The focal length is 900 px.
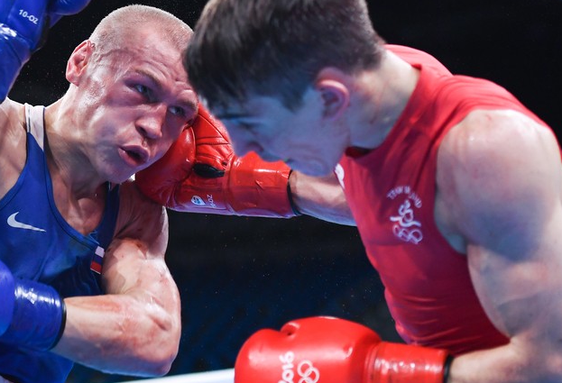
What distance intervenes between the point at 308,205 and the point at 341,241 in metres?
8.30

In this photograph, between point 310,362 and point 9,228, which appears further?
point 9,228

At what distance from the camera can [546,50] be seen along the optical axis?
437 inches

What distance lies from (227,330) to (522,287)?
324 inches

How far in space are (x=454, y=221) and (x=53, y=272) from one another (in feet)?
3.61

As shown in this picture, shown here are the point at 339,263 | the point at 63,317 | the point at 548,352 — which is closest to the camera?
the point at 548,352

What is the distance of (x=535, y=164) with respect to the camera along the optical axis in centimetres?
147

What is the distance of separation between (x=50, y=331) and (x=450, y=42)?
31.3 ft

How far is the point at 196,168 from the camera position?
8.11 feet

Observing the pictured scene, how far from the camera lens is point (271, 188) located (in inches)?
95.5

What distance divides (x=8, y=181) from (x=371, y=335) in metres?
0.97

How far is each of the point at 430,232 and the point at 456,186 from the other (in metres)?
0.13

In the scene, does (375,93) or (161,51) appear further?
(161,51)

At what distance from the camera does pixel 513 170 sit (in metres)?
1.46

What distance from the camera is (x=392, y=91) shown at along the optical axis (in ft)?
5.45

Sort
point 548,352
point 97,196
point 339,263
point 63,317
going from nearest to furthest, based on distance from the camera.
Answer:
point 548,352
point 63,317
point 97,196
point 339,263

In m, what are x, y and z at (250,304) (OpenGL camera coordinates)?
(-0.34, -1.25, -10.07)

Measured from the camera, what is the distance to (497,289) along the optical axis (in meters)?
1.51

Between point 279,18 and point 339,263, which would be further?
point 339,263

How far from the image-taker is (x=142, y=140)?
86.9 inches

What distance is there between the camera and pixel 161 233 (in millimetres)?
2483

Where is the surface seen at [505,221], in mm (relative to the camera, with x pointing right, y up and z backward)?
(356, -47, -1464)

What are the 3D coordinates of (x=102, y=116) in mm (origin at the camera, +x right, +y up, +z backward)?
(-443, 186, -2212)
